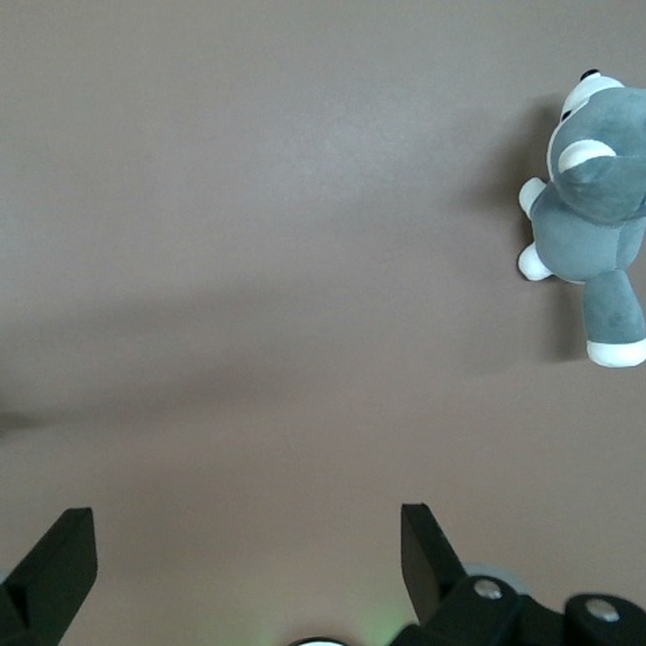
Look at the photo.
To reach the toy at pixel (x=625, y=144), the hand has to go right.
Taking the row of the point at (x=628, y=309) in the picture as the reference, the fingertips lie below it.
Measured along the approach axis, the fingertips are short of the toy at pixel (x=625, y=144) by 27.2 cm.
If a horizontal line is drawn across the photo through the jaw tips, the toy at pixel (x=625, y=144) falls above it.
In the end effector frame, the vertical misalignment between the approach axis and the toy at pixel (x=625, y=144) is 17.5 cm up.
